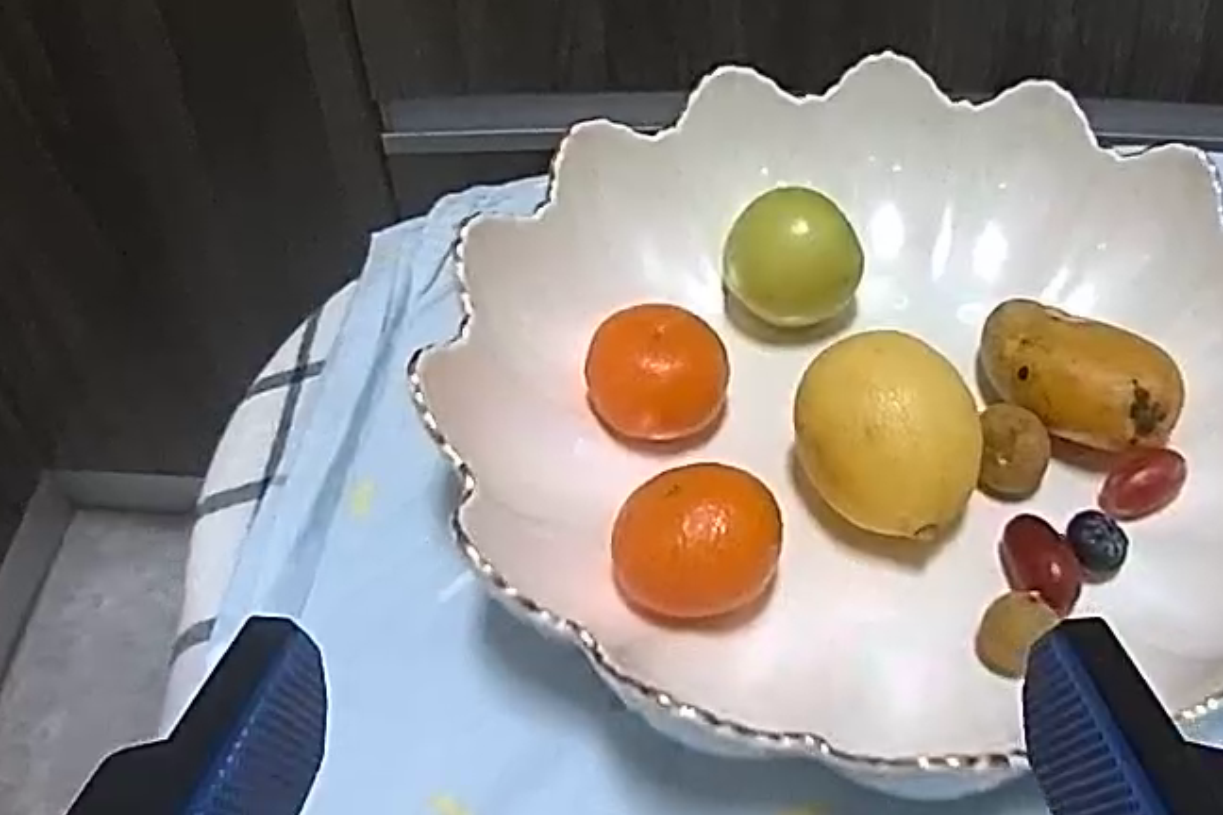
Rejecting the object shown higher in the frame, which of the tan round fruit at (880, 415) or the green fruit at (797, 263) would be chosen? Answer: the tan round fruit
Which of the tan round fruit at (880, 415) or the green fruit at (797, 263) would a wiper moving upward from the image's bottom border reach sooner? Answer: the tan round fruit
